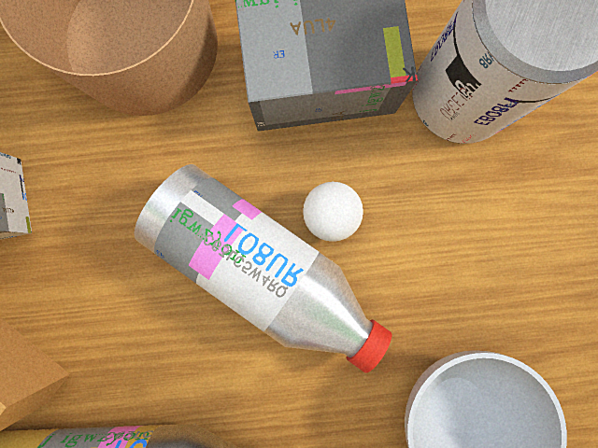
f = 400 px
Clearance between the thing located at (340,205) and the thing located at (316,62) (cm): 4.7 centimeters
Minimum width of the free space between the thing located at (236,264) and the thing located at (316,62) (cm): 4.7 centimeters
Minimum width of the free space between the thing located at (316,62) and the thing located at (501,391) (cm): 16.4 centimeters
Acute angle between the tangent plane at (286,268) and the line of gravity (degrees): 68°
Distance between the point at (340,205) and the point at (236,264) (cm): 7.3 centimeters
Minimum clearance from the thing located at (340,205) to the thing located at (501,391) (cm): 9.4 centimeters
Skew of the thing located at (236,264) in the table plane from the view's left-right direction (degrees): 35°
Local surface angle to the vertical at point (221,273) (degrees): 65°
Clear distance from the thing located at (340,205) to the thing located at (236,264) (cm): 0.9 centimeters
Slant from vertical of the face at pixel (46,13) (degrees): 3°
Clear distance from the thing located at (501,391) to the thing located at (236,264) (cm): 2.7 centimeters
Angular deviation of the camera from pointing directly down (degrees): 4°
